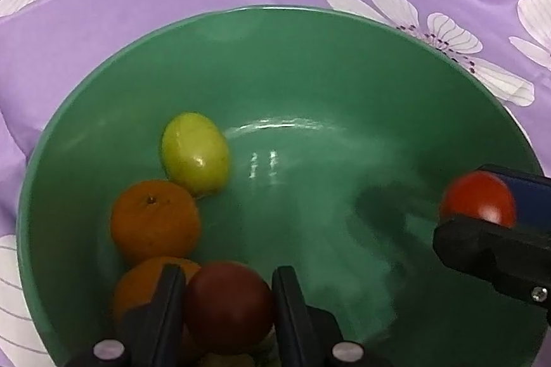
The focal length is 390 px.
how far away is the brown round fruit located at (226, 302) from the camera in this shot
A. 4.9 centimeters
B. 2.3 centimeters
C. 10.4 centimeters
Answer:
C. 10.4 centimeters
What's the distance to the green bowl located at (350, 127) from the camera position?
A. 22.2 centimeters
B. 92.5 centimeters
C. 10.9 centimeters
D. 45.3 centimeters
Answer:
A. 22.2 centimeters
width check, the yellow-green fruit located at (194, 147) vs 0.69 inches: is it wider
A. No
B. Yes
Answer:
B. Yes
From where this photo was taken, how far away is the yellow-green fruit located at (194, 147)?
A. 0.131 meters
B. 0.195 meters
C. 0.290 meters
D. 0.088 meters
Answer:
B. 0.195 meters
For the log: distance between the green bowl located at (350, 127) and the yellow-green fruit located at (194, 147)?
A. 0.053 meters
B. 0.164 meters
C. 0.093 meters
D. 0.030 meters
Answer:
C. 0.093 meters
